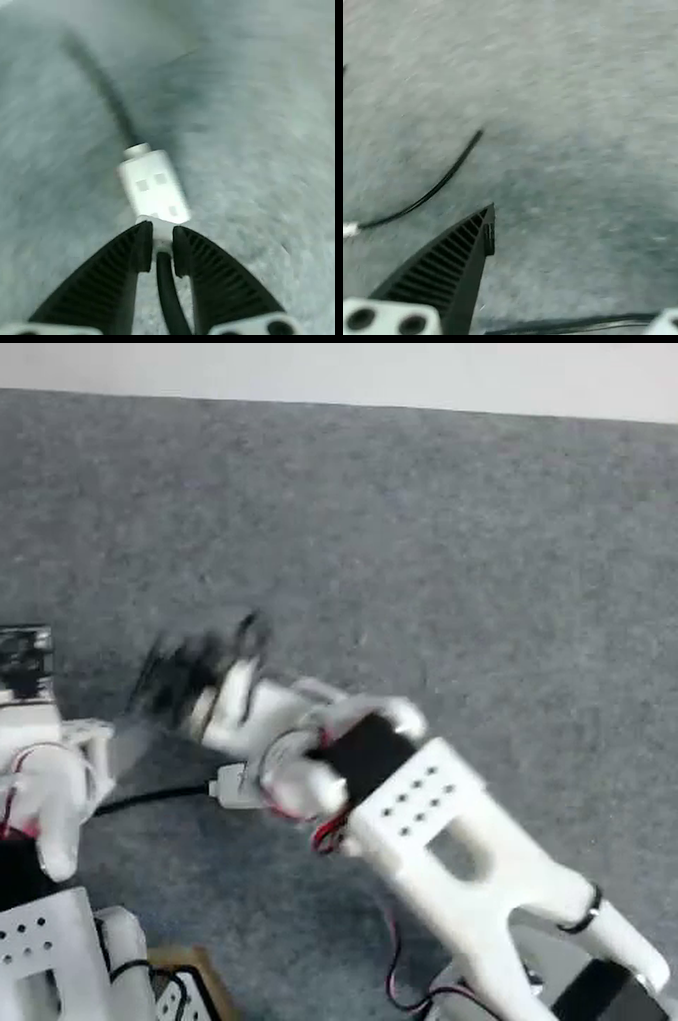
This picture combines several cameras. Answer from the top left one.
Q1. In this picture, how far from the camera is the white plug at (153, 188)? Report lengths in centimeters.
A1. 20.2cm.

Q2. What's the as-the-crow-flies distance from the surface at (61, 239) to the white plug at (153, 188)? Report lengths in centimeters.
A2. 6.7cm.

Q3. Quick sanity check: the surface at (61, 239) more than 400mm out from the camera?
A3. No.

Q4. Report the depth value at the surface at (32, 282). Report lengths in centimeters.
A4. 20.2cm.

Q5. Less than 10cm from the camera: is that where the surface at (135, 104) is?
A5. No.

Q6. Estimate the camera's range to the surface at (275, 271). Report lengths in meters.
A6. 0.236m.

